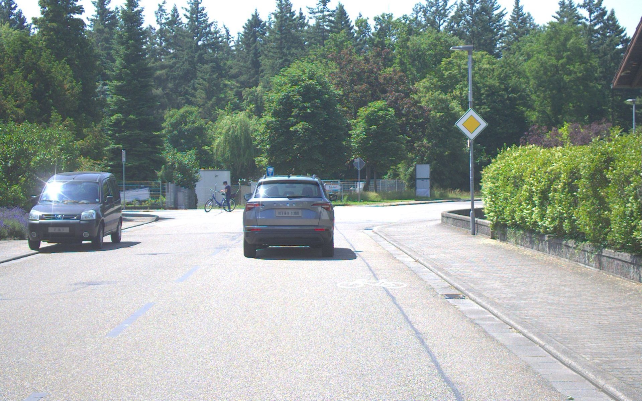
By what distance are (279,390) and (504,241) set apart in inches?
720

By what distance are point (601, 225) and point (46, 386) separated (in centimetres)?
1072

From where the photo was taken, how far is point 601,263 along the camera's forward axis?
1723cm

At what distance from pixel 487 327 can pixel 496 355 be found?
6.90 feet

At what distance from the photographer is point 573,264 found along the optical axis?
1912 centimetres

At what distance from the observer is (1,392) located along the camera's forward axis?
824 centimetres

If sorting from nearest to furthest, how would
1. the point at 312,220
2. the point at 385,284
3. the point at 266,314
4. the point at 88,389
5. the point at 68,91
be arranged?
the point at 88,389, the point at 266,314, the point at 385,284, the point at 312,220, the point at 68,91

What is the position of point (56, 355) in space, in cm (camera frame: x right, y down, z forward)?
(-227, 137, 992)

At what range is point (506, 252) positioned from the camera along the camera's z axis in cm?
2266

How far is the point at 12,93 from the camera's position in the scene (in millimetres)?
44879

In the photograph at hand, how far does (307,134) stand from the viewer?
75350 mm

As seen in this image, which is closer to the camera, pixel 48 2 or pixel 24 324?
pixel 24 324

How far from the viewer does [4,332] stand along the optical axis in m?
11.9

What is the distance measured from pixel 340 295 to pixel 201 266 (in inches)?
212

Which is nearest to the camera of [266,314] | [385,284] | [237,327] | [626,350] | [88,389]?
[88,389]

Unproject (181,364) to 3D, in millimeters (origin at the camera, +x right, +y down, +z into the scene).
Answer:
(-1123, 1368, 9368)

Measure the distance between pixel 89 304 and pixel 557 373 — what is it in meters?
6.85

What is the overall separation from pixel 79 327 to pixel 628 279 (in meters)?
7.99

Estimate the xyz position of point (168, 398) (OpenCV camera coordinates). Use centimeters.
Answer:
(-106, 141, 804)

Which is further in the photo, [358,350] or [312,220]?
[312,220]

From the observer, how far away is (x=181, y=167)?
70.1 metres

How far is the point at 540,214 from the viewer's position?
69.5ft

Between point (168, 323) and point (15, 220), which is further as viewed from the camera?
point (15, 220)
